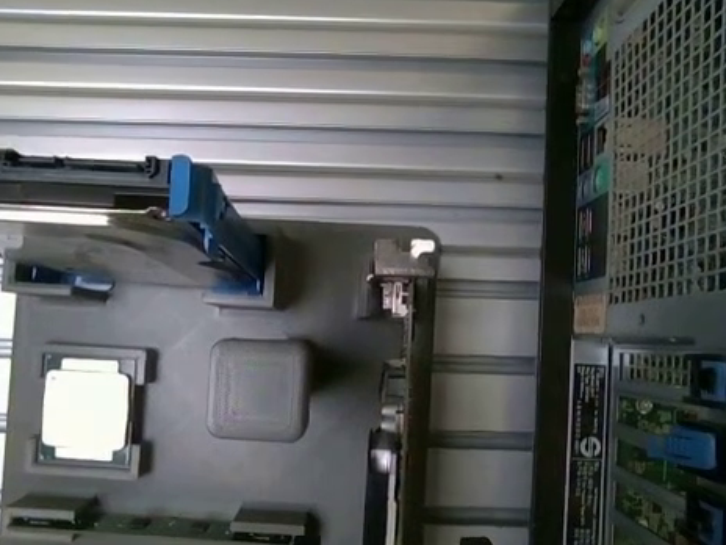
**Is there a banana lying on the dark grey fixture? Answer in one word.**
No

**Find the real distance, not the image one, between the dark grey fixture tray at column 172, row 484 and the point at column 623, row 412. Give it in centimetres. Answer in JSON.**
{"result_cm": 22.8}

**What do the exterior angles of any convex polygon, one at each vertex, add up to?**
360 degrees

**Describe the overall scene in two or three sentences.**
A dark grey fixture holding computer parts, including a square chip with a shiny lid and a part with a blue end, rests on a ridged metallic surface. To the right is a dark-edged metal computer chassis with a perforated grille, colored ports and blue pieces.

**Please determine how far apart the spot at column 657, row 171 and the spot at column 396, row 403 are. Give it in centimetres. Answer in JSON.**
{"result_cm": 13.2}

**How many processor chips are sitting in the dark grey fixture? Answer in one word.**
One

